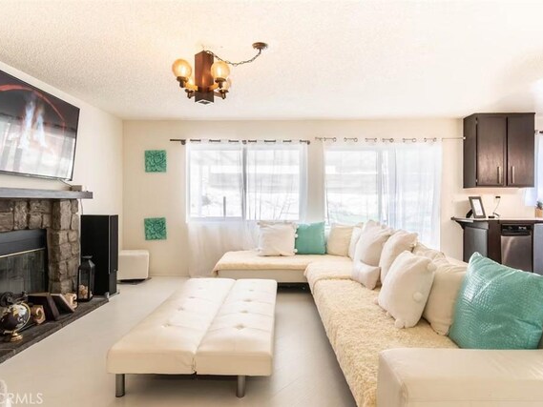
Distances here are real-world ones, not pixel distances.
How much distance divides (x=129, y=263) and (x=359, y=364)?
3.99m

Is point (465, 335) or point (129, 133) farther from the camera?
point (129, 133)

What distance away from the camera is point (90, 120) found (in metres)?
4.52

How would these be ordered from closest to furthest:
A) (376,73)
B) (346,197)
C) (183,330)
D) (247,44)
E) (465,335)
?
(465,335) < (183,330) < (247,44) < (376,73) < (346,197)

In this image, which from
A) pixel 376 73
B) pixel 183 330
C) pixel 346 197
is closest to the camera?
pixel 183 330

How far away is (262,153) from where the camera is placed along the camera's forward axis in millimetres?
5210

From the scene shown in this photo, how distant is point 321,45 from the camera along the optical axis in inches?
106

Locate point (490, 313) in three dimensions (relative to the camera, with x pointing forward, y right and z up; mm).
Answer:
(1463, 957, -478)

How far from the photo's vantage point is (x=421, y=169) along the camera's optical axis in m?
5.13

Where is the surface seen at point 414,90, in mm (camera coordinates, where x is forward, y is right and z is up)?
(3804, 1613, 1279)

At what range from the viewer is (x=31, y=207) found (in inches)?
135

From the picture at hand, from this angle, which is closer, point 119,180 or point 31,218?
point 31,218

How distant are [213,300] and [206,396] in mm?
834

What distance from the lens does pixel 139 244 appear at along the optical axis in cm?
539

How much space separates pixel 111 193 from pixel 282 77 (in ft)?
10.3

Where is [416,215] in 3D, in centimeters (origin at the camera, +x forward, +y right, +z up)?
(514, 221, -19)

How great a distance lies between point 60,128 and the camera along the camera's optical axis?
3.62 metres

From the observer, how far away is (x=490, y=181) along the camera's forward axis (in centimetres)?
484

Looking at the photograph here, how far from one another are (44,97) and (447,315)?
12.6ft

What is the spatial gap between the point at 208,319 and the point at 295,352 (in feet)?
2.41

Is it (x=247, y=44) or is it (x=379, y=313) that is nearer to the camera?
(x=379, y=313)

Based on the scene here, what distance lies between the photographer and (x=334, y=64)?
121 inches

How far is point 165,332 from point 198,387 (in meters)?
0.41
